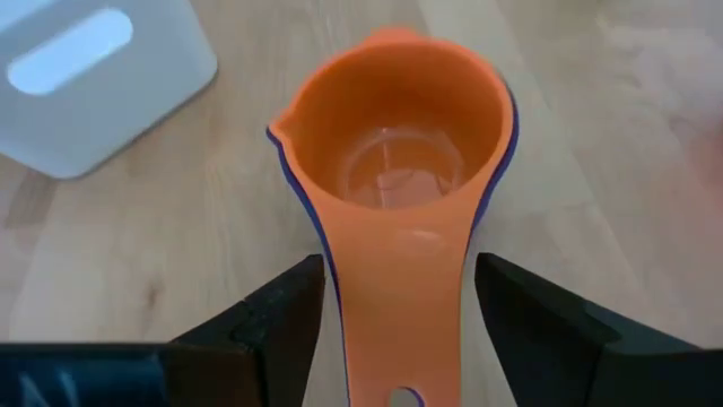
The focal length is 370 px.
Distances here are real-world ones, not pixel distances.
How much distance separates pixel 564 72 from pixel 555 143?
4.8cm

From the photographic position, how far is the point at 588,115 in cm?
18.2

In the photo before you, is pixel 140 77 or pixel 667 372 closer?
pixel 667 372

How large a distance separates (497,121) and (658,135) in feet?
0.328

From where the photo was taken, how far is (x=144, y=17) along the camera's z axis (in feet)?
0.595

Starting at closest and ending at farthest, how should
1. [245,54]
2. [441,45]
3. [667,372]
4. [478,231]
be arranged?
[667,372] < [441,45] < [478,231] < [245,54]

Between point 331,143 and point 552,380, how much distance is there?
0.390 feet

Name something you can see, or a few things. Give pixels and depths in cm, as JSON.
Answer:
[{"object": "orange cup", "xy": [398, 159], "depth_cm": 16.7}]

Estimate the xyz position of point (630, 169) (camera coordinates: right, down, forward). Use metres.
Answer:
(0.122, -0.017, 0.166)

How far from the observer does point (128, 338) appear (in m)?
0.165

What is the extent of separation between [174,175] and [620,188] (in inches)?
8.92

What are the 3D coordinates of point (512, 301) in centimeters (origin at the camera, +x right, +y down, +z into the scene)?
(3.4, 2.2, 8.4)

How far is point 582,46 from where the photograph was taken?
204mm

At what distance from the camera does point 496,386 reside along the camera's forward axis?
0.134 m

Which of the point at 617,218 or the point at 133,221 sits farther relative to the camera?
the point at 133,221

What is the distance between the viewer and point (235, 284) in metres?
0.170

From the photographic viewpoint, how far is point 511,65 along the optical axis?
8.09 inches

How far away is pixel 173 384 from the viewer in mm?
37
